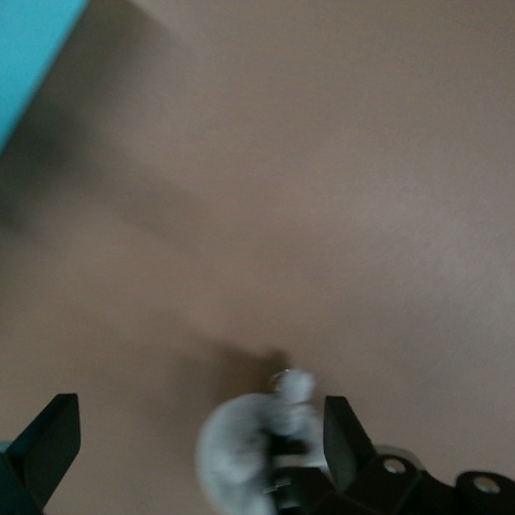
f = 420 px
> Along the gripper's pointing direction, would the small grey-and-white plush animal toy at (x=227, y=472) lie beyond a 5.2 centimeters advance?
yes
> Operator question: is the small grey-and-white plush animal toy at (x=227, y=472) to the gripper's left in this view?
no
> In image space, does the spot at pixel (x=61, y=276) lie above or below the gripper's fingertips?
above
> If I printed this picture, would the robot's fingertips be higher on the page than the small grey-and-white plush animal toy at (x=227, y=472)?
yes
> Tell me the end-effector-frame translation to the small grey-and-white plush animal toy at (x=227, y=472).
1.0 centimeters to the right, 9.5 centimeters down and 11.6 centimeters forward
